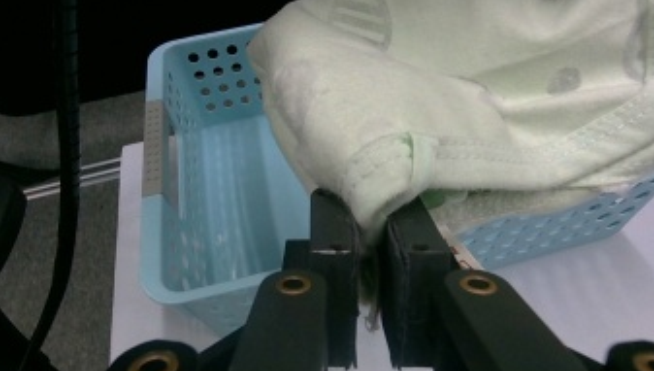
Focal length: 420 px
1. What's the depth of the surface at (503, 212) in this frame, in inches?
Maybe 4.2 inches.
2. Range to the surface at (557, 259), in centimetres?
About 27.1 centimetres from the camera.
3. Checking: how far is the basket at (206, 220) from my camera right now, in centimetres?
Roughly 30.2 centimetres from the viewpoint.
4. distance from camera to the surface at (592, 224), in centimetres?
Its depth is about 24.6 centimetres.
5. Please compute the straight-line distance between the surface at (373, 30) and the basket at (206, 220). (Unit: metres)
approx 0.218 metres
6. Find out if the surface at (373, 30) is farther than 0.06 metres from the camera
yes
